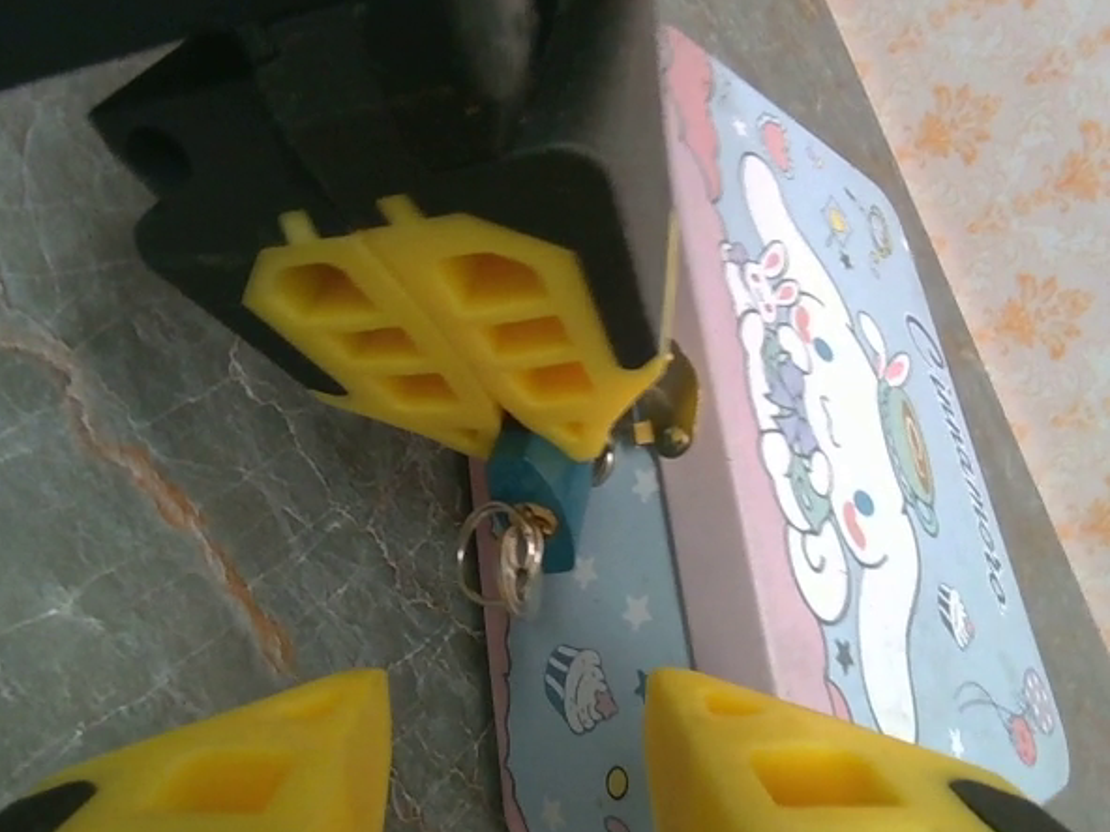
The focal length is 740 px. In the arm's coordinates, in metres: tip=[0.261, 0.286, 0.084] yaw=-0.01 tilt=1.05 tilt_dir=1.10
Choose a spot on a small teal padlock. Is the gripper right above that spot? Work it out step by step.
Small teal padlock: at (537, 488)
Spot straight below the gripper: (302, 725)
Offset right in the picture ~ 0.008 m
Offset up in the picture ~ 0.033 m
Picture right, in the arm's axes = (cos(yaw), sin(yaw)) = (cos(-0.01), sin(-0.01)) = (1.000, -0.010)
Picture up, in the arm's axes = (-sin(yaw), cos(yaw)) = (0.010, 1.000)
Move = offset right * picture right + offset up * picture up = 0.008 * (1.000, -0.010) + 0.033 * (0.010, 1.000) = (0.008, 0.033) m
New position = tip + move = (0.261, 0.286) + (0.008, 0.033) = (0.269, 0.319) m
Distance to move = sqrt(0.008**2 + 0.033**2) = 0.034 m
Lined up (within 0.02 m)? 0.034 >= 0.02, so no
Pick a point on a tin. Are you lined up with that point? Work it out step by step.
Tin: at (810, 452)
Spot straight below the gripper: (302, 725)
Offset right in the picture ~ 0.071 m
Offset up in the picture ~ 0.052 m
Picture right, in the arm's axes = (cos(yaw), sin(yaw)) = (cos(-0.01), sin(-0.01)) = (1.000, -0.010)
Picture up, in the arm's axes = (-sin(yaw), cos(yaw)) = (0.010, 1.000)
Move = offset right * picture right + offset up * picture up = 0.071 * (1.000, -0.010) + 0.052 * (0.010, 1.000) = (0.072, 0.051) m
New position = tip + move = (0.261, 0.286) + (0.072, 0.051) = (0.333, 0.337) m
Distance to move = sqrt(0.072**2 + 0.051**2) = 0.088 m
Lined up (within 0.02 m)? 0.088 >= 0.02, so no
